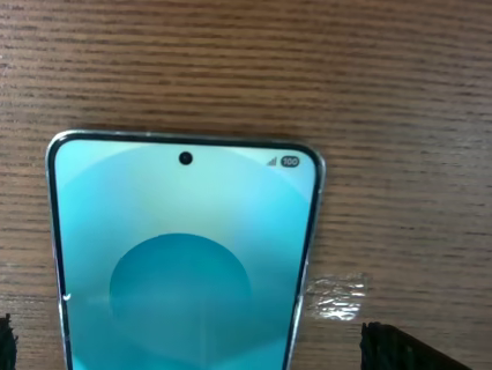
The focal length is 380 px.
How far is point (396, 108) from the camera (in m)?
0.099
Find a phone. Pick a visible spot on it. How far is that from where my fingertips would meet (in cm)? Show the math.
Where the fingertips would meet: pixel (192, 341), depth ≈ 9.5 cm
Phone: pixel (186, 209), depth ≈ 9.9 cm
Ahead = object depth - fingertip depth = 9.9 - 9.5 = 0.4 cm
Right of the fingertips ≈ -0.2 cm
Down from the fingertips ≈ -3.4 cm
Total distance = √(ahead² + right² + down²) = √(0.4² + (-0.2)² + (-3.4)²) = 3.4 cm
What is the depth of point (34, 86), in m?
0.095
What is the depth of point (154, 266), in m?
0.105
